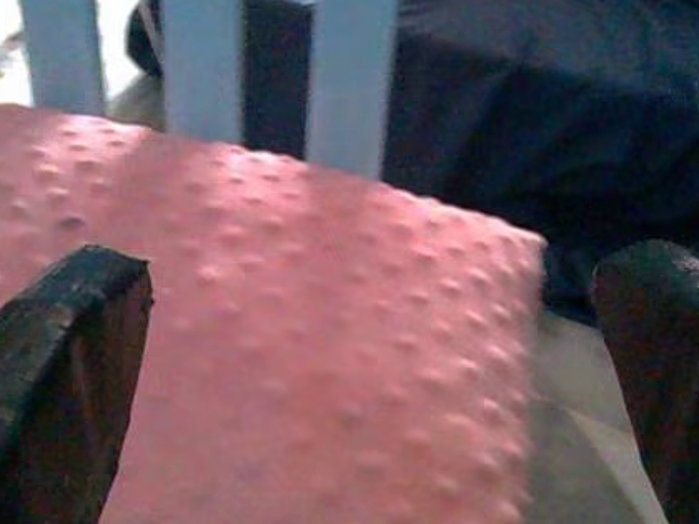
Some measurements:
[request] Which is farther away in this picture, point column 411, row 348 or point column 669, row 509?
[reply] It's point column 411, row 348.
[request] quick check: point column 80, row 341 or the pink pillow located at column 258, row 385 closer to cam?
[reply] That's point column 80, row 341.
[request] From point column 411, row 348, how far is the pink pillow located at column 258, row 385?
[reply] About 65 millimetres.
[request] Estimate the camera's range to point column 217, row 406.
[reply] That's 252 millimetres.
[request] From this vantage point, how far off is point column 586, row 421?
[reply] I'd estimate 714 millimetres.
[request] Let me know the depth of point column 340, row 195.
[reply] 350 millimetres or so.
